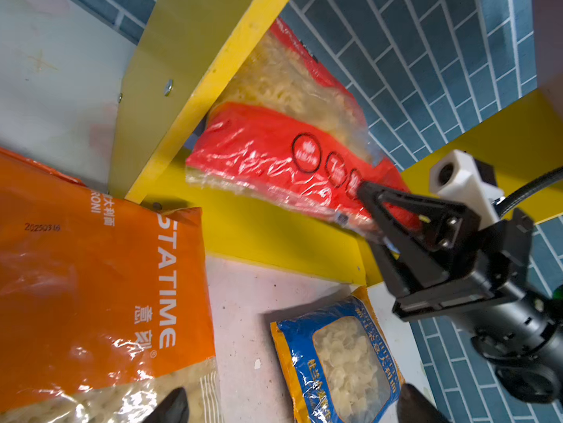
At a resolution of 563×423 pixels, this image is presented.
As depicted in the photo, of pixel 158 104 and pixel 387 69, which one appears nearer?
pixel 158 104

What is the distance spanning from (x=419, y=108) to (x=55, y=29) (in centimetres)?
62.4

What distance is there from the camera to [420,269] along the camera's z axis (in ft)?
0.52

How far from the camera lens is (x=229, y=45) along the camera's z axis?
0.452 feet

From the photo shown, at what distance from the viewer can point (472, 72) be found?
55.4 centimetres

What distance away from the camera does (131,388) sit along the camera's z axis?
0.17m

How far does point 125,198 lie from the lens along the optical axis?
0.712 ft

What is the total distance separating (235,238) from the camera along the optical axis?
1.136 feet

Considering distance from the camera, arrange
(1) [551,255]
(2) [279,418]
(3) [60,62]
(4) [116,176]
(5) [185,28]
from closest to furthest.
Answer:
(5) [185,28] → (4) [116,176] → (2) [279,418] → (3) [60,62] → (1) [551,255]

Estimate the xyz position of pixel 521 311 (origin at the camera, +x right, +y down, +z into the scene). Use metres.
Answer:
(0.143, 0.056, 0.147)

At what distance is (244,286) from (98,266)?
0.19m

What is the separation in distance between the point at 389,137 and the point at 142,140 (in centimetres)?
60.3

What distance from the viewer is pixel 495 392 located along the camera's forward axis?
55.7 centimetres

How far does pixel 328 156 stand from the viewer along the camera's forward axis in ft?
0.63

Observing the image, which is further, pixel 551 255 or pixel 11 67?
pixel 551 255

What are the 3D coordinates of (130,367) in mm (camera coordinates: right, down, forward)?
(-97, 94, 165)

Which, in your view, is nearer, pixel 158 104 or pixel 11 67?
pixel 158 104

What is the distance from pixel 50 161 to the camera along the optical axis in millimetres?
250

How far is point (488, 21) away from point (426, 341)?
0.67 meters

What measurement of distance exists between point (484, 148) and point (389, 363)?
39.3cm

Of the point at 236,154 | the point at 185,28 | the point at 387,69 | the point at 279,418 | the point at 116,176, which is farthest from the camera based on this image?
the point at 387,69

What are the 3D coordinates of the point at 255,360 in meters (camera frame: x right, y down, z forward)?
(-0.031, 0.164, 0.296)

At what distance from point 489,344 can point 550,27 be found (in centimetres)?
39.1
